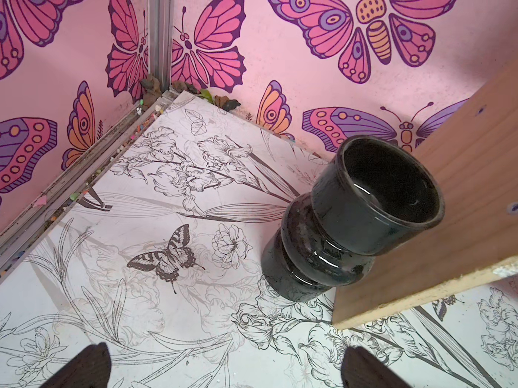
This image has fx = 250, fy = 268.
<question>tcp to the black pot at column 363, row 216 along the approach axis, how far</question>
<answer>10.3 cm</answer>
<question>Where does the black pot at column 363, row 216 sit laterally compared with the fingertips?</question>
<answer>10.1 cm right</answer>
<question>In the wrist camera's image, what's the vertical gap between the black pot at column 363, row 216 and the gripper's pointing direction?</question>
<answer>0.6 cm up</answer>
